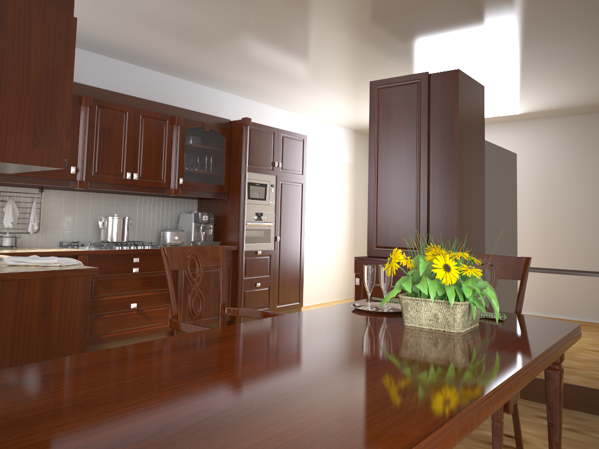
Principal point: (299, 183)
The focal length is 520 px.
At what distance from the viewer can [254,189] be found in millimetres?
5093

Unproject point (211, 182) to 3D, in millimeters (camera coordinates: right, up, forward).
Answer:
(-818, 4, 4802)

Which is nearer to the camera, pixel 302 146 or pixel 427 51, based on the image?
pixel 427 51

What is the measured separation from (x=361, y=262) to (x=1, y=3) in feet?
9.17

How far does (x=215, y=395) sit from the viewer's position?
84 centimetres

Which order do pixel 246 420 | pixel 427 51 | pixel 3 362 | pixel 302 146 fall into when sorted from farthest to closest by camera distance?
pixel 302 146 > pixel 427 51 > pixel 3 362 > pixel 246 420

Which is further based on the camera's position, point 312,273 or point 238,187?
point 312,273

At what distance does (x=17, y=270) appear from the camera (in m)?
2.15

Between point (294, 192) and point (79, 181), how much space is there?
2.41 metres

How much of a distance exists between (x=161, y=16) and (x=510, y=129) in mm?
4900

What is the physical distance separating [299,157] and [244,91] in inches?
36.5

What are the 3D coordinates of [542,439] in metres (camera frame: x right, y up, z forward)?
(1.22, -1.29, 2.60)

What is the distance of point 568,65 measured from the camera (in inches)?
173

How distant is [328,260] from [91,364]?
615cm

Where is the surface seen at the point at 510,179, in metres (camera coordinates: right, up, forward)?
(1.91, 0.04, 4.69)

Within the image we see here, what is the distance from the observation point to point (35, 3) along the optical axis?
2.22 meters

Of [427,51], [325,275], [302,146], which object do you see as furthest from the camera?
[325,275]

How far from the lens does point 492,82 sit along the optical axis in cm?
498

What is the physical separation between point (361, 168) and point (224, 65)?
143 inches

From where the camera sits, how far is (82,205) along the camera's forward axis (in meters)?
4.28

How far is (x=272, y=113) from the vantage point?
623cm

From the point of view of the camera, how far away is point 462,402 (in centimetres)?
84

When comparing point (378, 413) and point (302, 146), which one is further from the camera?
point (302, 146)
